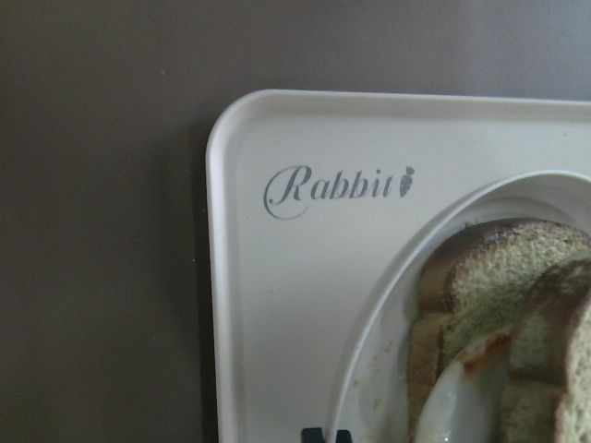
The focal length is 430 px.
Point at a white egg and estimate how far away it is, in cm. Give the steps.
Position in the image: (460, 411)
Opposite edges: (437, 381), (501, 393)
Size in pixels = √((501 - 437)² + (393 - 381)²) = 65 px
True size ≈ 2.3 cm
Distance from the camera = focal length × true size / size in pixels = 430 × 2.3 / 65 = 15.2 cm
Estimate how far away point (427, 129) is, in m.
0.247
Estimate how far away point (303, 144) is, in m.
0.228
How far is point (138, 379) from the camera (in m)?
0.211
